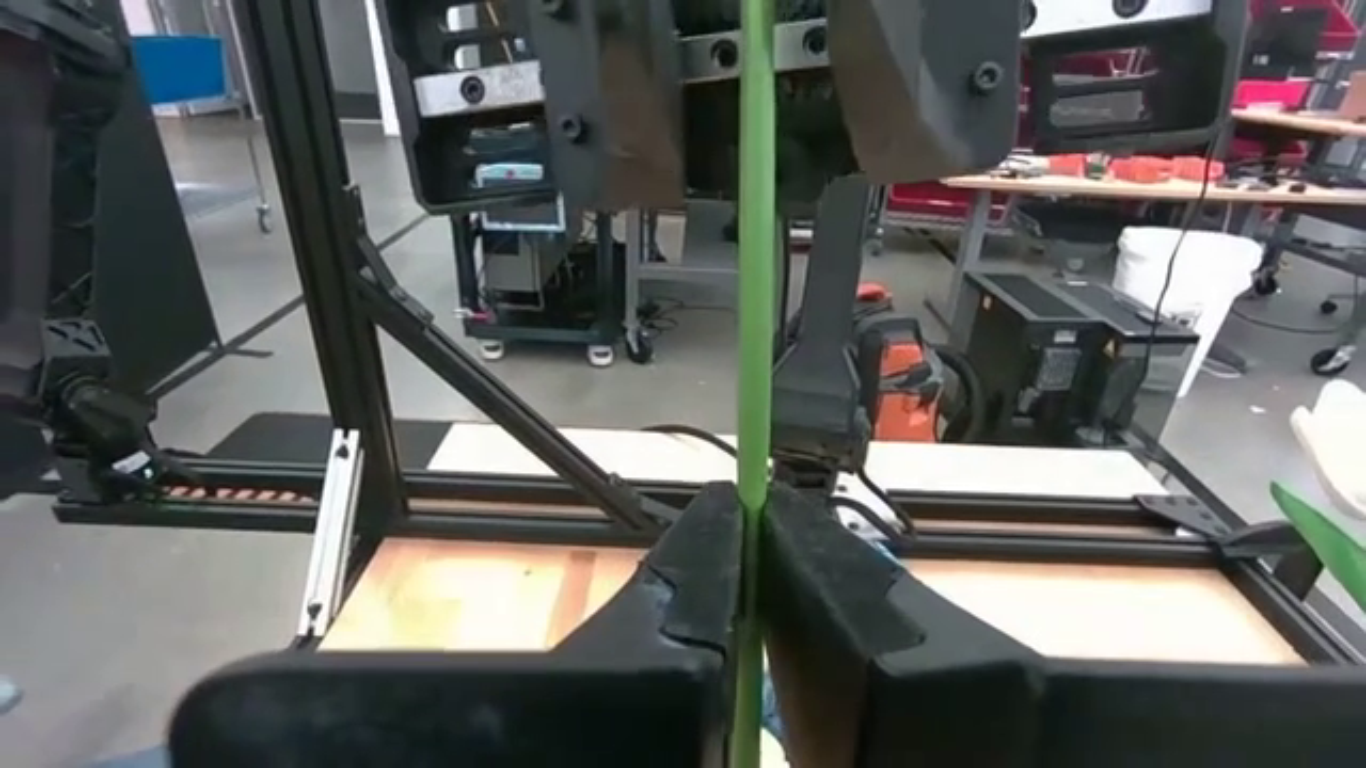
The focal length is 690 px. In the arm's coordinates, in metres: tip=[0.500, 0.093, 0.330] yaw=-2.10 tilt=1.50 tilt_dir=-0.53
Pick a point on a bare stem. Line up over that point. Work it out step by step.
Bare stem: at (748, 481)
Spot straight below the gripper: (753, 504)
Gap right in the image ≈ -0.001 m
Gap up in the image ≈ 0.001 m
Image right, in the arm's axes = (cos(yaw), sin(yaw)) = (cos(-2.10), sin(-2.10)) = (-0.505, -0.863)
Image up, in the arm's axes = (-sin(yaw), cos(yaw)) = (0.863, -0.505)
Move = gap right × image right + gap up × image up = -0.001 × (-0.505, -0.863) + 0.001 × (0.863, -0.505) = (0.001, 0.000) m
Target = tip + move = (0.500, 0.093) + (0.001, 0.000) = (0.501, 0.093) m
Distance to move = √(0.001² + 0.000²) = 0.001 m
Lined up to begin with (within 0.02 m)? 0.001 < 0.02, so yes
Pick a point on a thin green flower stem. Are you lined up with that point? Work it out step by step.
Thin green flower stem: at (752, 254)
Spot straight below the gripper: (753, 504)
Gap right in the image ≈ 0.001 m
Gap up in the image ≈ 0.011 m
Image right, in the arm's axes = (cos(yaw), sin(yaw)) = (cos(-2.10), sin(-2.10)) = (-0.505, -0.863)
Image up, in the arm's axes = (-sin(yaw), cos(yaw)) = (0.863, -0.505)
Move = gap right × image right + gap up × image up = 0.001 × (-0.505, -0.863) + 0.011 × (0.863, -0.505) = (0.009, -0.006) m
Target = tip + move = (0.500, 0.093) + (0.009, -0.006) = (0.509, 0.087) m
Distance to move = √(0.009² + (-0.006)²) = 0.011 m
Lined up (within 0.02 m)? 0.011 < 0.02, so yes
